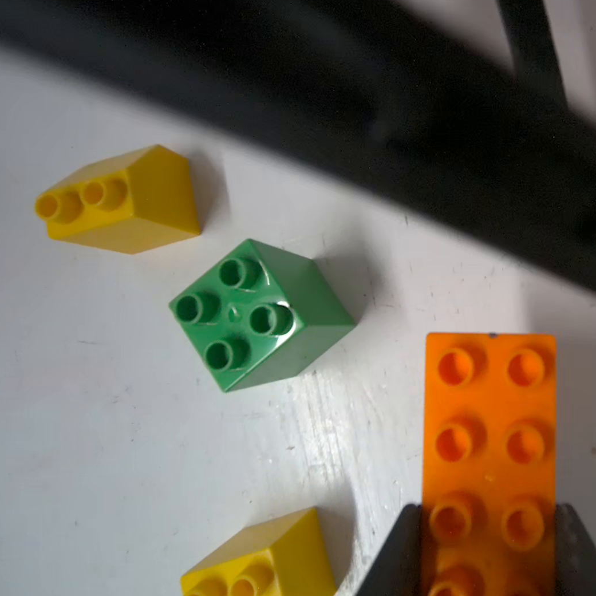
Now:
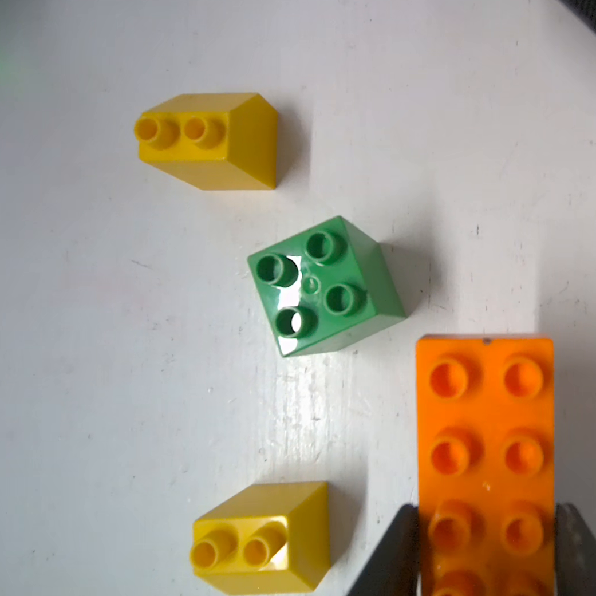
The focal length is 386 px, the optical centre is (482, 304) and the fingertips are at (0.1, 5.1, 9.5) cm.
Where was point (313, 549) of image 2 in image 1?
[313, 576]
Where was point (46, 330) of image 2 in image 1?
[10, 431]
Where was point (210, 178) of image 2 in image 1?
[131, 239]
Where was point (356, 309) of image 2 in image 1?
[284, 326]
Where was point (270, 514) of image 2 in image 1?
[256, 551]
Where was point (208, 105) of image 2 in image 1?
[108, 168]
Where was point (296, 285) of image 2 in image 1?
[220, 318]
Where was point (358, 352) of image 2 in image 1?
[317, 373]
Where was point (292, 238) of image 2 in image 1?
[207, 273]
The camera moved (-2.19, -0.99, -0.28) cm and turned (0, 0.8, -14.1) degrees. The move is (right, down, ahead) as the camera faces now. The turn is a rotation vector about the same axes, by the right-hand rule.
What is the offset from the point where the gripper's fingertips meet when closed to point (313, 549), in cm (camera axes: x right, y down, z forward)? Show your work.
In image 1: (313, 576)
Lens distortion: small
With the camera's turn undone = (313, 576) rotated by (0, -0.8, 14.1) degrees = (245, 528)
Shift in x = 245 − 313 = -68 px
Pixels from centre = 245 − 482 = -237 px
Depth = (focal length × move right − pixels from centre × move ahead) ÷ shift = (386 × (-2.19) − (-237) × (-0.28)) ÷ (-68) = (-845.34 − 66.36) ÷ (-68) = -911.7 ÷ (-68) = 13.4 cm
Right of the camera ≈ -5.9 cm
Down from the camera ≈ 8.0 cm
Offset = (right, down, depth) − fingertips = (-5.9, 8.0, 13.4) − (0.1, 5.1, 9.5) = (-6.0, 2.9, 3.9) cm
Between the fingers? no
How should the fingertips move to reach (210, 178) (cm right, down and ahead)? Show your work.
In image 1: (131, 239)
Lens distortion: small
With the camera's turn undone = (131, 239) rotated by (0, -0.8, 14.1) degrees = (148, 153)
Shift in x = 148 − 210 = -62 px
Pixels from centre = 148 − 482 = -334 px
Depth = (focal length × move right − pixels from centre × move ahead) ÷ shift = (386 × (-2.19) − (-334) × (-0.28)) ÷ (-62) = (-845.34 − 93.52) ÷ (-62) = -938.86 ÷ (-62) = 15.1 cm
Right of the camera ≈ -10.7 cm
Down from the camera ≈ -4.6 cm
Offset = (right, down, depth) − fingertips = (-10.7, -4.6, 15.1) − (0.1, 5.1, 9.5) = (-10.8, -9.7, 5.6) cm
Between the fingers? no
